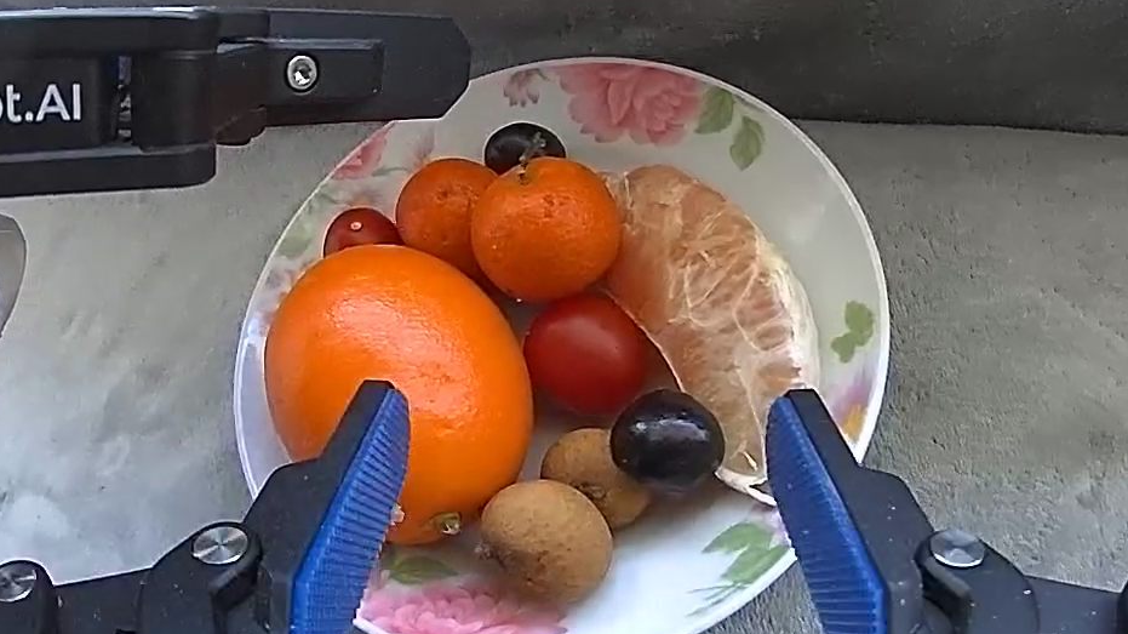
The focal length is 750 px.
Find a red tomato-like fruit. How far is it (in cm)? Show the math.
Pixel: (587, 355)
Endpoints: (546, 396), (626, 315)
Span in pixels = sqrt((626 - 546)**2 + (396 - 315)**2) = 114 px
Physical span ~ 2.8 cm
Distance from the camera = focal length * physical span / span in pixels = 750 * 2.8 / 114 = 18.4 cm
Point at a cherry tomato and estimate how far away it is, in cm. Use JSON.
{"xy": [358, 218], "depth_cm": 21.0}
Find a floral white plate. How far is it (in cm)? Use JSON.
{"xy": [714, 553], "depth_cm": 15.1}
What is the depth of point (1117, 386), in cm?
16.4
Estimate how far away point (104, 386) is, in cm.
24.5
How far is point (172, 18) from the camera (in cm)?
6.8
